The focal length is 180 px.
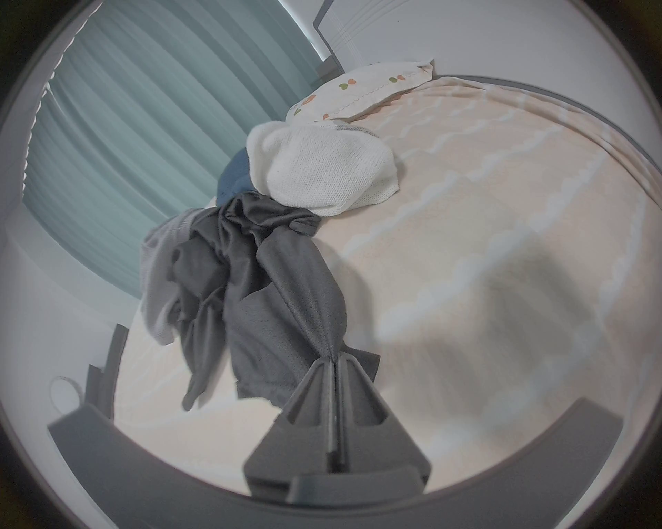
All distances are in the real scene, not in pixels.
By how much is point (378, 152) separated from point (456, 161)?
8.7 centimetres

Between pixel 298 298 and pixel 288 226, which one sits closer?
pixel 298 298

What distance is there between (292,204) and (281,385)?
0.557ft

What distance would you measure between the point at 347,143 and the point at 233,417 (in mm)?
289

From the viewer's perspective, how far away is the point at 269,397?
113 millimetres

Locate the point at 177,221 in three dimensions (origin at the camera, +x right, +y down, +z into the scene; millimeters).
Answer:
(-232, -65, 215)

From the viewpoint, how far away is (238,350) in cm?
14.1

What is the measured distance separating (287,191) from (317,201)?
3.6cm

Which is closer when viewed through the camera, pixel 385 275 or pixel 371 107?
pixel 385 275

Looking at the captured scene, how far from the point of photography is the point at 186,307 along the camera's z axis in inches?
7.67

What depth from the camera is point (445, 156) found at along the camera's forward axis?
0.523 ft

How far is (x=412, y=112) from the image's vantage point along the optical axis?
0.264 metres

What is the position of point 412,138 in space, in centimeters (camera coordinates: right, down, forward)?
(11.8, -18.0, 20.8)

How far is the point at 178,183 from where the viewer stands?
1.057 metres

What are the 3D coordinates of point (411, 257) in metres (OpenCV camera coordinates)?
(0.060, -0.005, 0.125)

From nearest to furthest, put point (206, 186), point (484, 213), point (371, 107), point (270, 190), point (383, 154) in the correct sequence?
point (484, 213)
point (383, 154)
point (270, 190)
point (371, 107)
point (206, 186)

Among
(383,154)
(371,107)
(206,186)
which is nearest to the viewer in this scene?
(383,154)

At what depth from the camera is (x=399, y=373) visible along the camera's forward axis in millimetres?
90

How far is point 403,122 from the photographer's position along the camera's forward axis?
0.252 m

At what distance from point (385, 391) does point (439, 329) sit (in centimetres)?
4.8

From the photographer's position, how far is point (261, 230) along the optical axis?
19.6 cm

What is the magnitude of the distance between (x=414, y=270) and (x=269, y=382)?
5.34 inches

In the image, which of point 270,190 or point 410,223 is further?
point 270,190
